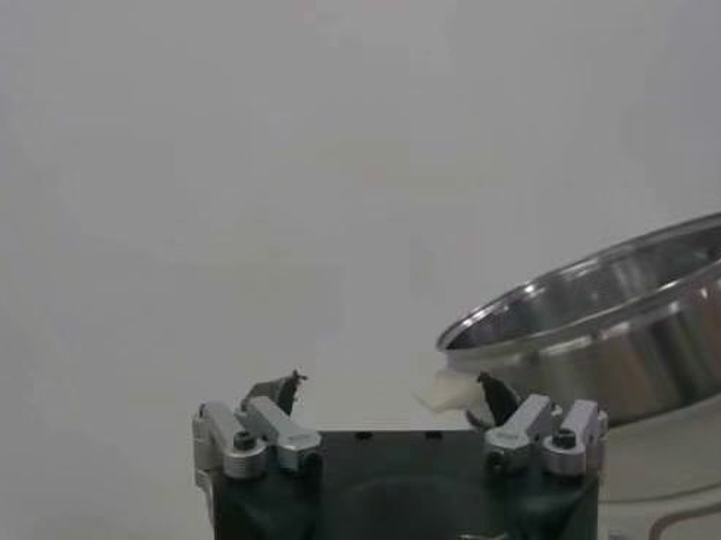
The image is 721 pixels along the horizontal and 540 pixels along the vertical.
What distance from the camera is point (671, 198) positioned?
815 mm

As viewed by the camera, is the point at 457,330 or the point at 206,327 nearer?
the point at 457,330

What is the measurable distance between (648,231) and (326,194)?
54.6cm

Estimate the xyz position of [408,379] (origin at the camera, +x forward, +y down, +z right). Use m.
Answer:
(0.711, 0.161, 0.072)

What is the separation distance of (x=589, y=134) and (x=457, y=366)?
0.585 meters

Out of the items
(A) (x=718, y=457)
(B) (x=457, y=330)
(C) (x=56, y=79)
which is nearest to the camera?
(A) (x=718, y=457)

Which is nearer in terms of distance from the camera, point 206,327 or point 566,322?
point 566,322

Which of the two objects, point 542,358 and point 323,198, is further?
point 323,198

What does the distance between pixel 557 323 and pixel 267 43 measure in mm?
534

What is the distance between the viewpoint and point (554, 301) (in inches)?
21.61

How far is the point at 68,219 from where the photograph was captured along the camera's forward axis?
62.5cm

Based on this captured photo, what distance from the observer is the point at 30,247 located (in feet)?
2.023

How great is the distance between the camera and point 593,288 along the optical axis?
53.7 cm

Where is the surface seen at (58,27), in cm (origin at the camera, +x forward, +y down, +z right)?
(62.2, -31.3, -39.0)

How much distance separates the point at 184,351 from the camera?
655mm

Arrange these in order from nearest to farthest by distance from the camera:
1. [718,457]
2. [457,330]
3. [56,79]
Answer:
1. [718,457]
2. [457,330]
3. [56,79]

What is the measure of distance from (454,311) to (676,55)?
61.4 cm

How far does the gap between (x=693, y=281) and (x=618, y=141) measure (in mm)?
607

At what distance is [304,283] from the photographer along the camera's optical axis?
685mm

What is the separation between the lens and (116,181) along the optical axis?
63.6cm

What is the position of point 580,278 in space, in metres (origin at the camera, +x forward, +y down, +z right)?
(0.546, 0.009, 0.251)

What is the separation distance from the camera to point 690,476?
0.970 ft

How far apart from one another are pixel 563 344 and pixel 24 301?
0.638m
